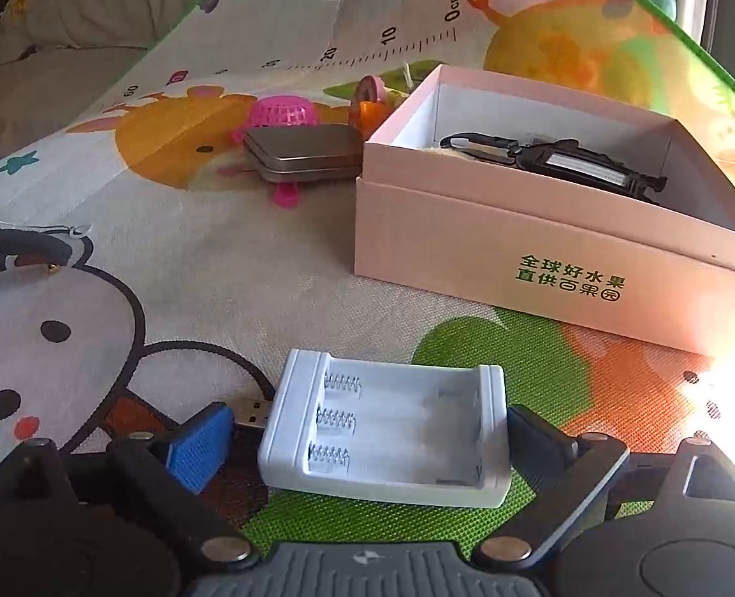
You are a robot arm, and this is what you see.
Input: how far away is the white battery charger at (392,434) from the pink cardboard box at (551,262)
(in cm) Reply in plain English.
Output: Best guess: 11.0 centimetres.
Input: Check which of the sofa at (9,58) and the white battery charger at (392,434) is farther from the camera. Reply in plain English.
Output: The sofa.
Input: In terms of depth, which comes first from the camera: the spot at (332,225) or the spot at (699,419)? Reply in plain English.
Output: The spot at (699,419) is nearer.
